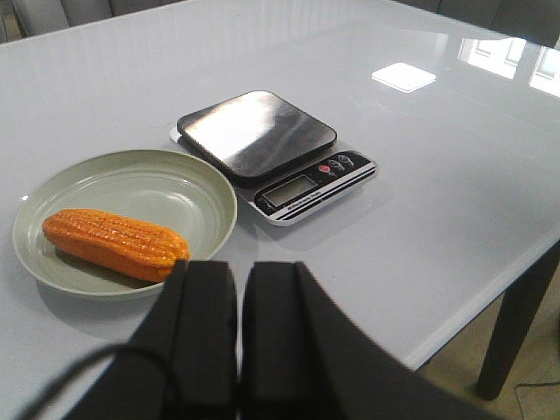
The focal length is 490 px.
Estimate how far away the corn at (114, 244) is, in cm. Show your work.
Physical span ≈ 4.4 cm
Edge pixels: (107, 268), (123, 216)
Span in the image = √((123 - 107)² + (268 - 216)²) = 54 px
Depth = focal length · physical span / span in the image = 490 · 4.4 / 54 = 39.9 cm
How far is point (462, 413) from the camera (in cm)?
6.3
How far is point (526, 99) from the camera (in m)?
0.67
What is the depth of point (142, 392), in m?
0.07
